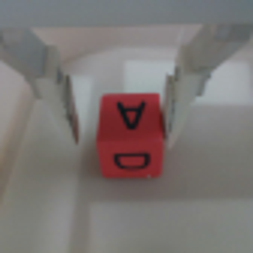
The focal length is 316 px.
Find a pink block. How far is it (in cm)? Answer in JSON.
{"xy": [133, 137], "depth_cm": 16.6}
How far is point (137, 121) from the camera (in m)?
0.17
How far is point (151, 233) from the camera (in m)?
0.17
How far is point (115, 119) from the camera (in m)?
0.17
